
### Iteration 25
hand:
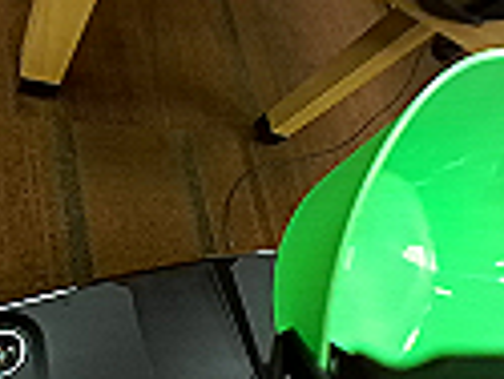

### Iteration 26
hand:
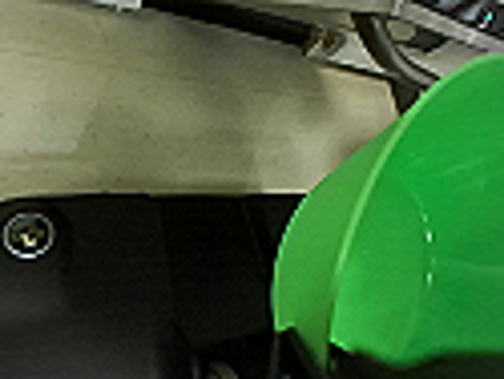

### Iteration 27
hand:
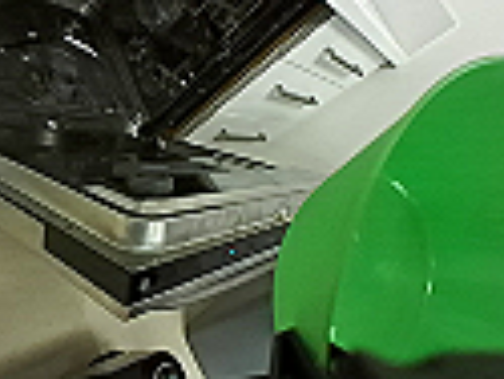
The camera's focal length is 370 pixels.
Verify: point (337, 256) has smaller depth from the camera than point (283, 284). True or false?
true
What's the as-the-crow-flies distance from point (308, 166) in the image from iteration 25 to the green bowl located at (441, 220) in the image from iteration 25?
roughly 117.2 cm
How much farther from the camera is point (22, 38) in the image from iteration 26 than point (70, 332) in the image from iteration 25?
28.8 cm
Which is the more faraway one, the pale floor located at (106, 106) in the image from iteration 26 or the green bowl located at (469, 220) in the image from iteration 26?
the pale floor
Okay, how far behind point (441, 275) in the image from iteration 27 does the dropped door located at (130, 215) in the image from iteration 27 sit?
roughly 14.6 cm
